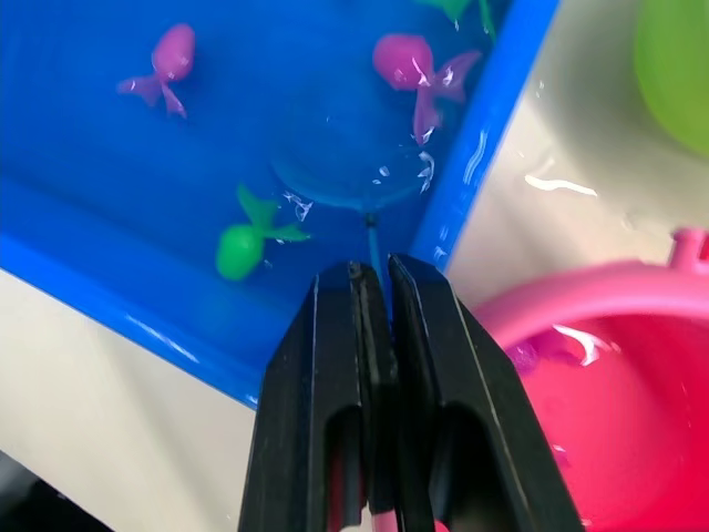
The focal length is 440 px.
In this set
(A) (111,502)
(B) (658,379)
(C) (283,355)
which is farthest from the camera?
(A) (111,502)

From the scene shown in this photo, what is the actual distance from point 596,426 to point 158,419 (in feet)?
0.637

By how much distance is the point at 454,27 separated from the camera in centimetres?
15.6

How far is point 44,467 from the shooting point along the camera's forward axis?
22.5 cm

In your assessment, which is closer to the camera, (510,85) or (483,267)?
(510,85)

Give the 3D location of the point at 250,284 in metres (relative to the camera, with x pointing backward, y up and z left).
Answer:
(-0.162, -0.008, 0.039)

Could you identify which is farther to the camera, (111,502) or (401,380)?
(111,502)

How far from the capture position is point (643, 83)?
14.9cm

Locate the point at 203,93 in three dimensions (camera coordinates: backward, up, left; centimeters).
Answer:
(-17.3, 6.8, 6.1)

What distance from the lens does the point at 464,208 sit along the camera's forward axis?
111mm

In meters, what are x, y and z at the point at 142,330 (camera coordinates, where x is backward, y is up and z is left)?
(-0.111, -0.018, 0.055)

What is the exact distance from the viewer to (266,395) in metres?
0.062

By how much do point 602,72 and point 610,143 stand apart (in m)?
0.027

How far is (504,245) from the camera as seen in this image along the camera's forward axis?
17.3 cm

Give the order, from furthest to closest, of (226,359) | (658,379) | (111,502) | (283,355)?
(111,502), (658,379), (226,359), (283,355)

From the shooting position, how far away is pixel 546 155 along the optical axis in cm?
17.0

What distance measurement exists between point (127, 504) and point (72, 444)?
0.042 metres

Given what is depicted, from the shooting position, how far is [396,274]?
7.8 centimetres

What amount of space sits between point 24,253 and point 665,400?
21.5 centimetres

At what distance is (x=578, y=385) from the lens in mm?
163

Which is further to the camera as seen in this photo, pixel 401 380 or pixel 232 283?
pixel 232 283

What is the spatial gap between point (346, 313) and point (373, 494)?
0.028m

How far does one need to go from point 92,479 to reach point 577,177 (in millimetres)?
270
